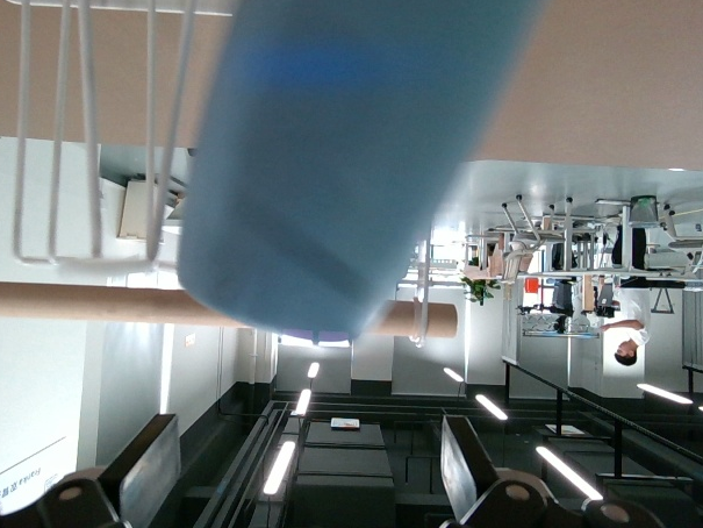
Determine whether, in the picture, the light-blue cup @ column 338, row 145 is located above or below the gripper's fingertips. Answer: above
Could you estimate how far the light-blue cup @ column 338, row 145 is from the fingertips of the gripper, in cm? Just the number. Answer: 10.5
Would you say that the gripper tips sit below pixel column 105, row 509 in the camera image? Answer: no
